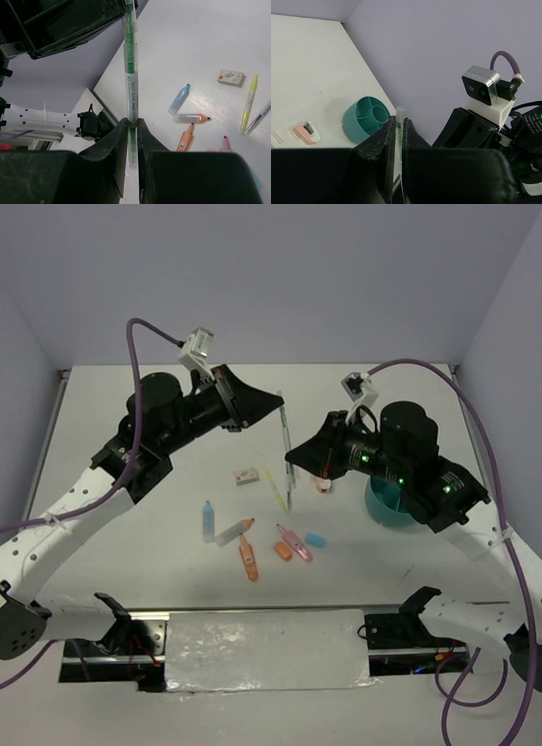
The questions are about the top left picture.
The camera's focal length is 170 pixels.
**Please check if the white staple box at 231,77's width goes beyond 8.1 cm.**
No

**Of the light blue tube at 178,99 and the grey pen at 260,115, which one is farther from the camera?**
The light blue tube

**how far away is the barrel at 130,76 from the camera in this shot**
12.3 cm

